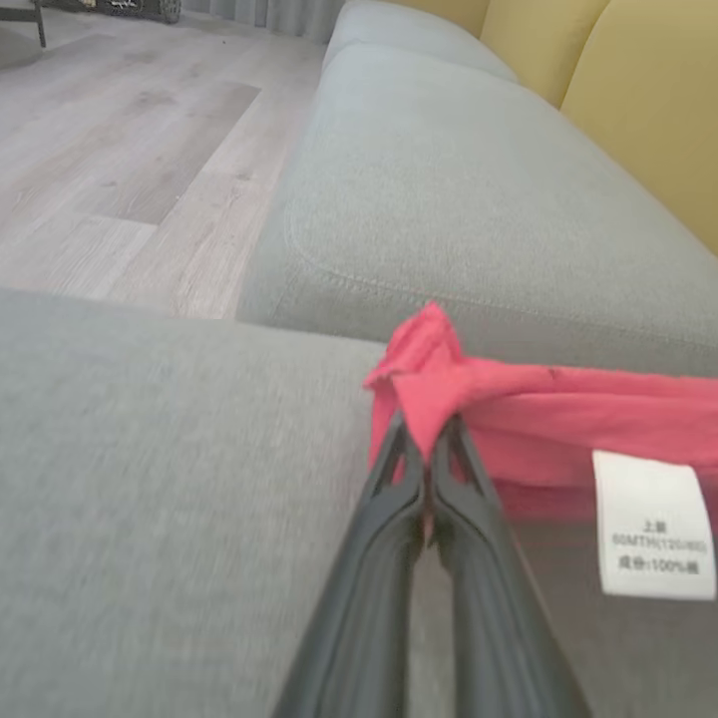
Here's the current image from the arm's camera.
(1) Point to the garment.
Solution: (683,425)
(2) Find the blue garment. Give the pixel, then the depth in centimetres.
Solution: Not in view.
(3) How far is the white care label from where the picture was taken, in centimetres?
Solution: 11
